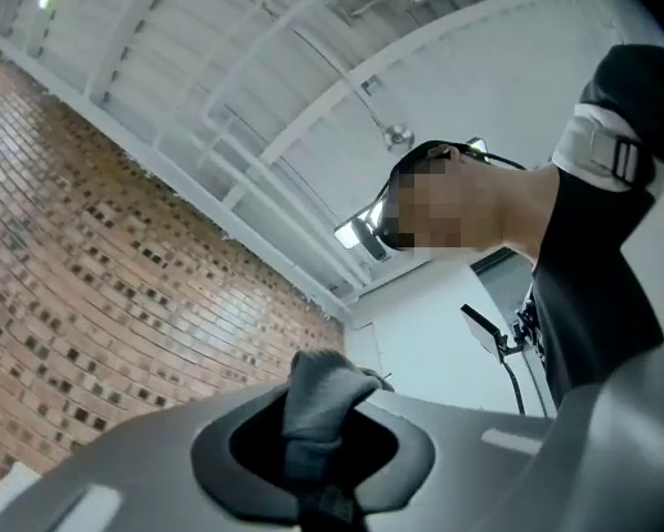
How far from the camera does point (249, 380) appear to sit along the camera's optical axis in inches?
35.48

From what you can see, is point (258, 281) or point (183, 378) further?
point (258, 281)

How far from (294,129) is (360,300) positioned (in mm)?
1827

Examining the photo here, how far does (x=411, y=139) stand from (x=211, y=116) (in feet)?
4.302

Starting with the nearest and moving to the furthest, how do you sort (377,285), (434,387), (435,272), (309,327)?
(434,387) → (309,327) → (435,272) → (377,285)

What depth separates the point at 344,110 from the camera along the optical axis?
4.206 feet

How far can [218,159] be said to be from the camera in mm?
1141

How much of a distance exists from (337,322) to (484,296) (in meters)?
1.430

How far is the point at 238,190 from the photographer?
1.415 m

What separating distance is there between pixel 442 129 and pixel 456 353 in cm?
176.2

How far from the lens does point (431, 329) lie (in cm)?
154.8

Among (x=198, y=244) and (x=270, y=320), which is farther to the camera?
(x=270, y=320)

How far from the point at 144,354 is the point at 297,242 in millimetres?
1652

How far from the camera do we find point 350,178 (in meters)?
1.628

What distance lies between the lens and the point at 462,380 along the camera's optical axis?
3.737 feet

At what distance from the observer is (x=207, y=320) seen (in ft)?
2.920

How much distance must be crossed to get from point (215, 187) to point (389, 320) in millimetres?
2017

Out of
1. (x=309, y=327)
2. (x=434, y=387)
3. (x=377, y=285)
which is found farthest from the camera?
(x=377, y=285)

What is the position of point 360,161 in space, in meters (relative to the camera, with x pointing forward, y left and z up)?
(1.541, -0.254, 0.866)

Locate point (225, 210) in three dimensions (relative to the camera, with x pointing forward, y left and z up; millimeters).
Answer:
(1282, 769, 424)

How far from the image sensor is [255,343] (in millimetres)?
1077

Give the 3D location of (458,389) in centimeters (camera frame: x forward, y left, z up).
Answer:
(111.4, -92.3, -83.7)

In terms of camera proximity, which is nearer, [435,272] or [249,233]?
[249,233]
